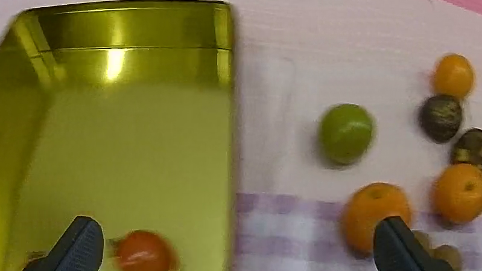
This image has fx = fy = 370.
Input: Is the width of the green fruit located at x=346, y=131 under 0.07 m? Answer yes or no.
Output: yes
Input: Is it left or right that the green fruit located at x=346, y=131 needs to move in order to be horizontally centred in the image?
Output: left
